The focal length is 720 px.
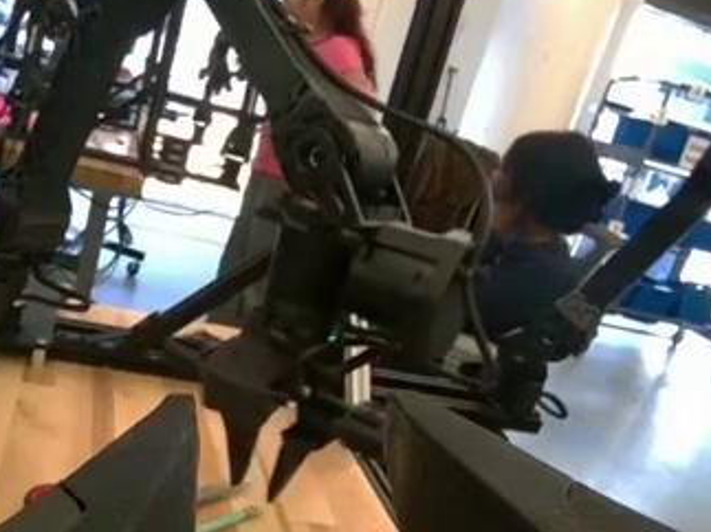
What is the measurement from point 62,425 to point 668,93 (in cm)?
469.2

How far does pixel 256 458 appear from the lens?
62.9cm

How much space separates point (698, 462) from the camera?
3.517 meters

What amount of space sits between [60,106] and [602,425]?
135.95 inches

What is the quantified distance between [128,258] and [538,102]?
97.58 inches

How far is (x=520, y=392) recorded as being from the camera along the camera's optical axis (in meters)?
0.883

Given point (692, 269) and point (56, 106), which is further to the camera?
point (692, 269)

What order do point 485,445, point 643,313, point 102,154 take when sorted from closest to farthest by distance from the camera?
point 485,445, point 102,154, point 643,313

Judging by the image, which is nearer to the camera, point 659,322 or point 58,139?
point 58,139

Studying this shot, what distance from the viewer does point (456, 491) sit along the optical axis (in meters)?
0.082

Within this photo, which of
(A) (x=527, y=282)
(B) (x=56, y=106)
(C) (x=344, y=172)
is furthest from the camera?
(A) (x=527, y=282)

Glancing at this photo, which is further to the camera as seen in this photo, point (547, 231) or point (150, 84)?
point (150, 84)

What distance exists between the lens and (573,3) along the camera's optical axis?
4.250 metres

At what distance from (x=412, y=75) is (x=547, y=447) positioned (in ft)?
8.804

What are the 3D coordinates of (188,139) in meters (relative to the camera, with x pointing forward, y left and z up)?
(2.522, 0.607, 0.455)

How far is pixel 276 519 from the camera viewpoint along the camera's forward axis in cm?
54.8

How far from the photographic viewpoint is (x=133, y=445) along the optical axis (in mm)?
81

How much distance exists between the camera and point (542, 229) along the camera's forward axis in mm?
1651

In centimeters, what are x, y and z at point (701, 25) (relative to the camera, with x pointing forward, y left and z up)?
(459.0, -194.7, 138.3)

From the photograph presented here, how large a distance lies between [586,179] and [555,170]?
6.3 cm

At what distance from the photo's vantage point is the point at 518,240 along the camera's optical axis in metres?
1.687

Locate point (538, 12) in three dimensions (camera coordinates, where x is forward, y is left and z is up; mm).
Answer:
(4200, -963, 1385)

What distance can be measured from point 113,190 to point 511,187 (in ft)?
3.373
